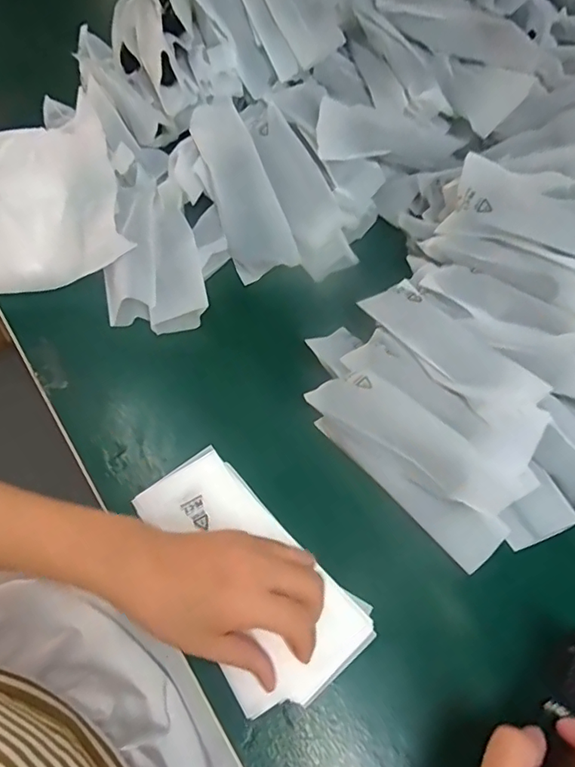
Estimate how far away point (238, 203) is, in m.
0.48
